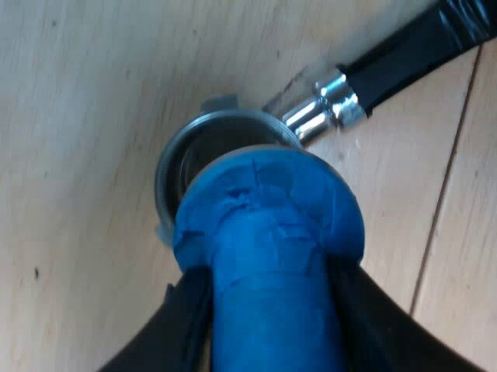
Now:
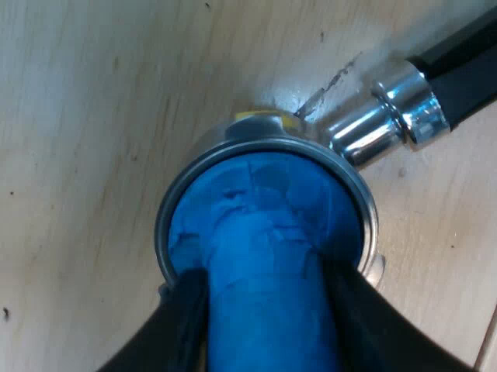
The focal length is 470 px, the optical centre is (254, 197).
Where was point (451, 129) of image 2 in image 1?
[367, 116]
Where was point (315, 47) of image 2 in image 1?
[273, 62]
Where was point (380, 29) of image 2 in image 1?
[319, 49]
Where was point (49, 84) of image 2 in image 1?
[78, 90]
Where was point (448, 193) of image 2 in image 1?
[377, 170]
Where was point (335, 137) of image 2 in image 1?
[287, 124]
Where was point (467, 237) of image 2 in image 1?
[395, 205]
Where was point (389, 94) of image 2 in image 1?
[322, 90]
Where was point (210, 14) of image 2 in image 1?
[196, 39]
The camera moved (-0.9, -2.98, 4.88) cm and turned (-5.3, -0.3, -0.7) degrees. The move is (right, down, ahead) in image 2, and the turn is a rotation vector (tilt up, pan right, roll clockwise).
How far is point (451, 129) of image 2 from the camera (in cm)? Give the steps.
Match in image 1: (367, 116)
Lens distortion: small
Corrected for the turn = (367, 116) rotated by (5.3, 0.3, 0.7) degrees = (373, 72)
Parallax in x = 373 - 451 = -78 px
Pixels from centre = 373 - 254 = 119 px
Depth = (focal length * move right - pixels from centre * move ahead) / parallax = (470 * (-0.9) - 119 * 4.88) / (-78) = (-423 - 580.72) / (-78) = -1003.72 / (-78) = 12.9 cm
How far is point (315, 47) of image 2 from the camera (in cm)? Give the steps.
Match in image 1: (273, 62)
Lens distortion: small
Corrected for the turn = (273, 62) rotated by (5.3, 0.3, 0.7) degrees = (278, 14)
Parallax in x = 278 - 315 = -37 px
Pixels from centre = 278 - 254 = 24 px
Depth = (focal length * move right - pixels from centre * move ahead) / parallax = (470 * (-0.9) - 24 * 4.88) / (-37) = (-423 - 117.12) / (-37) = -540.12 / (-37) = 14.6 cm
